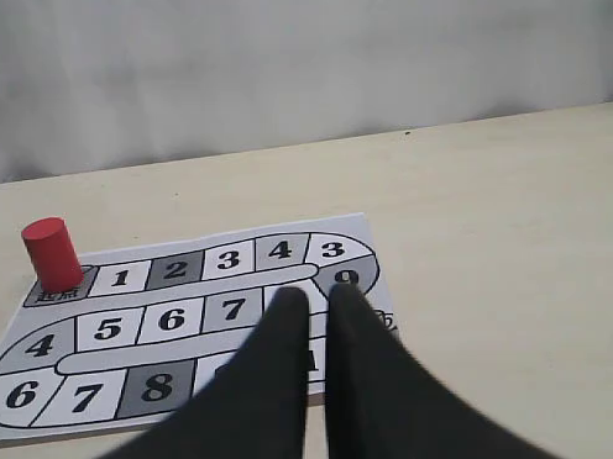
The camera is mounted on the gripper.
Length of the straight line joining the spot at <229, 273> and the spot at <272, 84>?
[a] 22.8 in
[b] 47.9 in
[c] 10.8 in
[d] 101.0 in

[c]

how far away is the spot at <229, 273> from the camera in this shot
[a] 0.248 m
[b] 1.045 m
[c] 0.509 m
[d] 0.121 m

[c]

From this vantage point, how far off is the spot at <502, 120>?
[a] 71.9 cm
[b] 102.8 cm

[a]

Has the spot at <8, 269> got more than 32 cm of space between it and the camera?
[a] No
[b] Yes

[b]

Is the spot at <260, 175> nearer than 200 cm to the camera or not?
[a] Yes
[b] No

[a]

